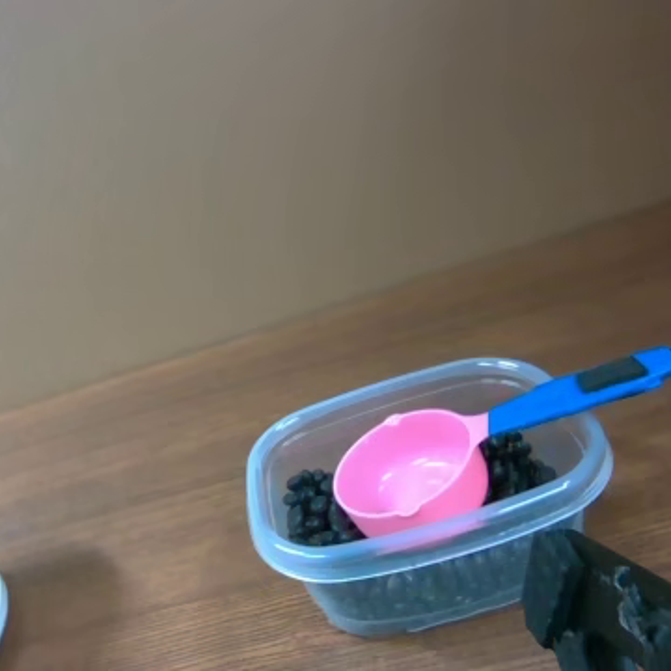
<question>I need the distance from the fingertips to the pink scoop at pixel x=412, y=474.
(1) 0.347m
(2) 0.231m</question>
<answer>(2)</answer>
